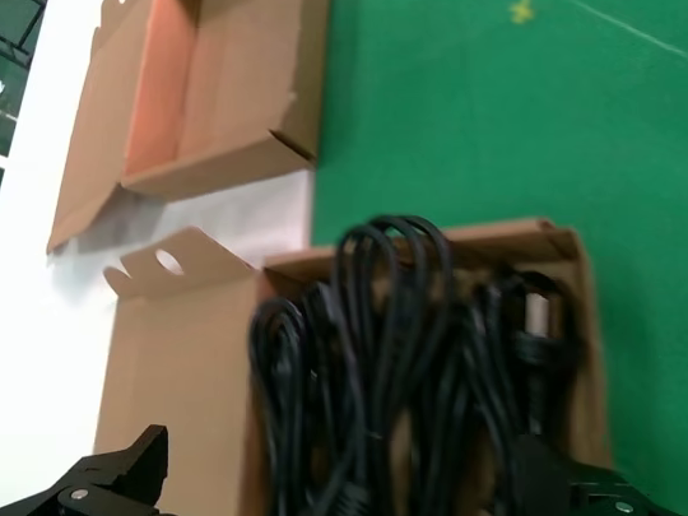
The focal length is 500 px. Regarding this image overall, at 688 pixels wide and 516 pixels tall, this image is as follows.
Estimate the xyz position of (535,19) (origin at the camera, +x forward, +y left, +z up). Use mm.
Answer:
(319, -122, 152)

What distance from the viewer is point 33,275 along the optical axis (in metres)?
0.58

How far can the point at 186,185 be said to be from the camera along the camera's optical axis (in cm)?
42.7

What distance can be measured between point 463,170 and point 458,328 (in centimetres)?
11.0

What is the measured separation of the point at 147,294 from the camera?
1.395ft

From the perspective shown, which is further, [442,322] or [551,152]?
[551,152]

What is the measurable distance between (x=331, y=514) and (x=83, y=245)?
426 mm

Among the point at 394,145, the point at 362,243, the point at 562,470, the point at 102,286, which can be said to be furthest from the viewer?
the point at 102,286

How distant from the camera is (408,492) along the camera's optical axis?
0.27 metres

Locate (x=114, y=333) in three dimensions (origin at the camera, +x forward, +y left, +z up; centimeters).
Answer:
(44.9, 21.2, -6.9)

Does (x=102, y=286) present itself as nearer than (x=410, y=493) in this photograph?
No

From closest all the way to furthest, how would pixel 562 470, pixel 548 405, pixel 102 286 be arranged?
pixel 562 470
pixel 548 405
pixel 102 286

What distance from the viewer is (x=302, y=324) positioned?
0.31 meters

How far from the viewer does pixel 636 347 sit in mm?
246

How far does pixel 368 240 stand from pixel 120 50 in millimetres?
408

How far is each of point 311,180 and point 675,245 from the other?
235mm

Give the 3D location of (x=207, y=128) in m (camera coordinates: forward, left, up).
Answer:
(0.457, 0.128, 0.121)

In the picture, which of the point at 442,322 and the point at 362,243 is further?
the point at 362,243

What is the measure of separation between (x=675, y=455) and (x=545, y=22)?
0.25 metres

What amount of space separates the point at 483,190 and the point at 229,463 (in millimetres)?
231

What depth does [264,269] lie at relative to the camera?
333mm

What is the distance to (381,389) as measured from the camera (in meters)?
0.26

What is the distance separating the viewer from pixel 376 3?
39.5 centimetres
